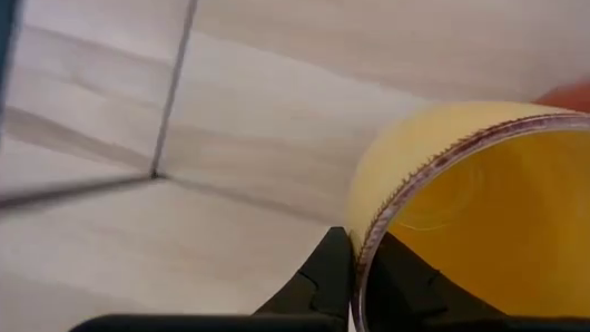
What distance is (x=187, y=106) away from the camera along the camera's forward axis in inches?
8.58

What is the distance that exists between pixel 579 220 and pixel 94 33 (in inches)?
10.80

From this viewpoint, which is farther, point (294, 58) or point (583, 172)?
point (294, 58)

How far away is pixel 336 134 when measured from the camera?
222 mm

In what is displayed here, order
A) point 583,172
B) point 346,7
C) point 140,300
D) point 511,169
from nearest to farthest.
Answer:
point 583,172, point 511,169, point 346,7, point 140,300

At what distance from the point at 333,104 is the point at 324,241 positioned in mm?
141

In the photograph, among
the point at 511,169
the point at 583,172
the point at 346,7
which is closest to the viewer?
the point at 583,172

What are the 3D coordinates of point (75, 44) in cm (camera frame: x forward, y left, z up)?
(23.7, 13.9, 7.7)

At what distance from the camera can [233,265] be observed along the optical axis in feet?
0.834

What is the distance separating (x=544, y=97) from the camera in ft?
0.752

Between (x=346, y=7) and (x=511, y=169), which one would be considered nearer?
(x=511, y=169)

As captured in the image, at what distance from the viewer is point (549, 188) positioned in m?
0.123

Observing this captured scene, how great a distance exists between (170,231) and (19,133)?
11.3cm

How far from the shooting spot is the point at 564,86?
232 mm

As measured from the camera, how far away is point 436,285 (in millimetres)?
67

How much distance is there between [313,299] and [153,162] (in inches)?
8.19

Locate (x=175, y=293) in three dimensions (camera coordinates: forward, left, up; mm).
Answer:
(253, 84, -90)

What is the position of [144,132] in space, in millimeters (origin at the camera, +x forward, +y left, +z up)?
(244, 99, 22)

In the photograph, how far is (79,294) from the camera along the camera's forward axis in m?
0.248

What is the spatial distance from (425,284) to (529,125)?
1.56 inches

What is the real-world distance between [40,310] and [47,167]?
3.86 inches

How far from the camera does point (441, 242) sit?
0.149m
